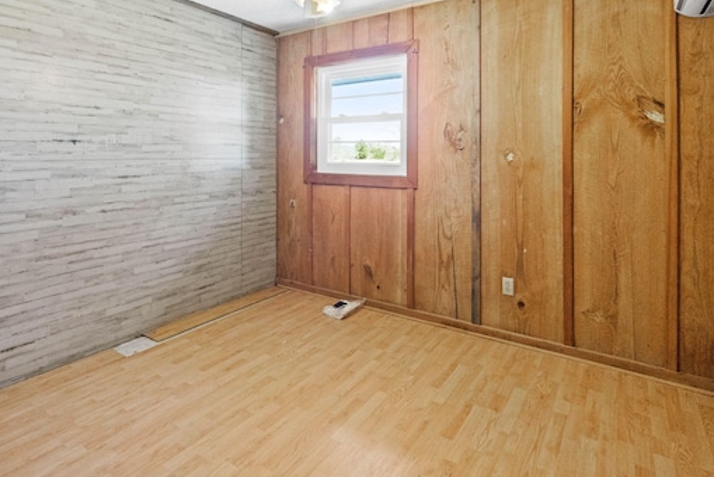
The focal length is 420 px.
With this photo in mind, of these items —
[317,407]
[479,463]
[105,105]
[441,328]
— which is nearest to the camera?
[479,463]

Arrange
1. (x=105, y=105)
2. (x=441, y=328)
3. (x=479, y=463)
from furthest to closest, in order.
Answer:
(x=441, y=328) > (x=105, y=105) > (x=479, y=463)

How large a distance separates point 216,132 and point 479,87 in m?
2.10

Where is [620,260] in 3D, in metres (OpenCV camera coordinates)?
(1.59, 0.13, 2.62)

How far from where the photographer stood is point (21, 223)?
2.31m

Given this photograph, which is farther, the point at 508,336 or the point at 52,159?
the point at 508,336

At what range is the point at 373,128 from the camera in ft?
11.8

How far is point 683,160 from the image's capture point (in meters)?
2.41

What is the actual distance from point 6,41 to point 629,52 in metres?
3.52

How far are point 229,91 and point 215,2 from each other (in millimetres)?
690

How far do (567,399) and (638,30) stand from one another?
6.95 feet

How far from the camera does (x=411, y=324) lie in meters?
3.30

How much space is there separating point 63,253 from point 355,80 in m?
2.60

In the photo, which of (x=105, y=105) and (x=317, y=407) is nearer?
(x=317, y=407)

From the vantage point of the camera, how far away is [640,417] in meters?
2.16

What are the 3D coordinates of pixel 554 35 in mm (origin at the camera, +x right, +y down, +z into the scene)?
(1255, -1295, 2686)

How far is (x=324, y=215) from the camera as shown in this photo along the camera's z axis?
3.85 m

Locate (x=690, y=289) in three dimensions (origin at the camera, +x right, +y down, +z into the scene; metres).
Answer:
(1.87, 0.28, 2.45)

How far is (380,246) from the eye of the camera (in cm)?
356

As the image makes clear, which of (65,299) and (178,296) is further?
(178,296)

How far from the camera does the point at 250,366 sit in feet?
8.46

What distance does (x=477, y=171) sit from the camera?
9.96 ft

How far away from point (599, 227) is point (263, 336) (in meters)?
2.34
